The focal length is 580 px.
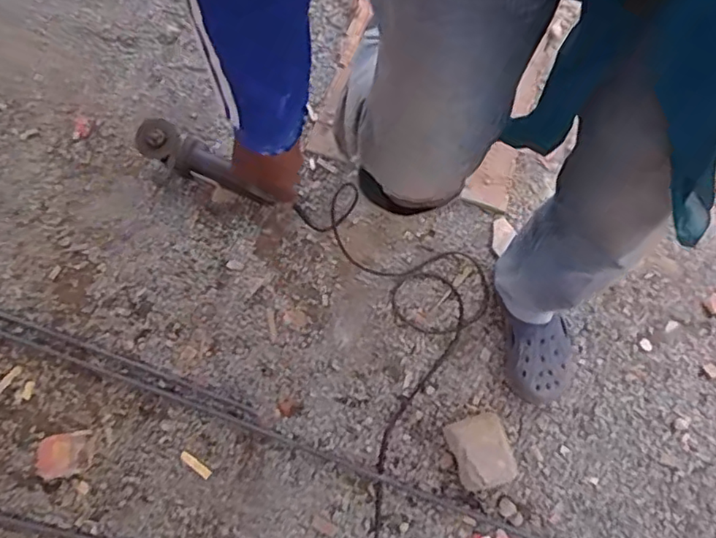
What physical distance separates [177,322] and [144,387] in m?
0.122

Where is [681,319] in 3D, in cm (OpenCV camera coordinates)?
(58.2, 9.0, 104.3)

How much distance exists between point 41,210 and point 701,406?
1.240 m

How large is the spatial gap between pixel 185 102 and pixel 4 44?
399 millimetres

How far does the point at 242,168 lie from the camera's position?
1.110m

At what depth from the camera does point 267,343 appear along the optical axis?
1020 mm

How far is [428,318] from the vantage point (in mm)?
1043

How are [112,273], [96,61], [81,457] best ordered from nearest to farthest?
[81,457], [112,273], [96,61]

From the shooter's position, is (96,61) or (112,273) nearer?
(112,273)

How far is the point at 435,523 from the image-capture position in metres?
0.944

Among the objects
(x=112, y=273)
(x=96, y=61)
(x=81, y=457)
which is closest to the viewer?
(x=81, y=457)

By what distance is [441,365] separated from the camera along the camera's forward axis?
1.020 metres

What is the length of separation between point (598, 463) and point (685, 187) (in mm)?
616

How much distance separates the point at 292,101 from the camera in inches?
19.29

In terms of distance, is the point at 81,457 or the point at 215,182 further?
the point at 215,182

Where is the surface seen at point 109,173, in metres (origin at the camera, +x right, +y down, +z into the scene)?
(-0.477, -0.183, 1.115)

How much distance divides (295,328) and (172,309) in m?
0.223

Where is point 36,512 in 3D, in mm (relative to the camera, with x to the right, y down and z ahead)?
(-512, 388, 924)

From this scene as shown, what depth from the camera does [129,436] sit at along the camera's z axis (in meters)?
0.968

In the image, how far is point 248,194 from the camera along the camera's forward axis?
1.105 m

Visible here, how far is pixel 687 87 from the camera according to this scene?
1.491ft

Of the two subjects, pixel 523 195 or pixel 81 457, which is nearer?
pixel 81 457

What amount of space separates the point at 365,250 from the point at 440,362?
248 millimetres
